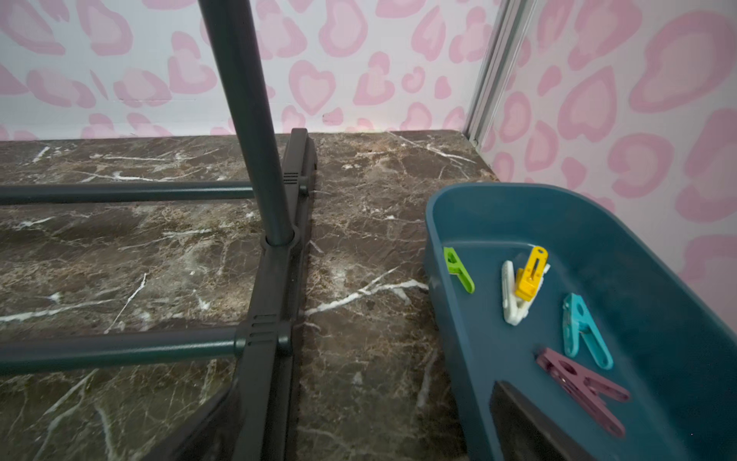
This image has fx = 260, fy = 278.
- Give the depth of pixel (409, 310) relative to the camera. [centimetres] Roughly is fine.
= 22
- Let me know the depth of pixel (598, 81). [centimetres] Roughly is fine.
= 29
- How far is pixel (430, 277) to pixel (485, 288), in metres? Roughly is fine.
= 0.06
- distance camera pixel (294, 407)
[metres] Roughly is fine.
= 0.16
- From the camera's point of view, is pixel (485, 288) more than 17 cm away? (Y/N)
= Y.
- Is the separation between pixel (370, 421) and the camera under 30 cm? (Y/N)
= Y.
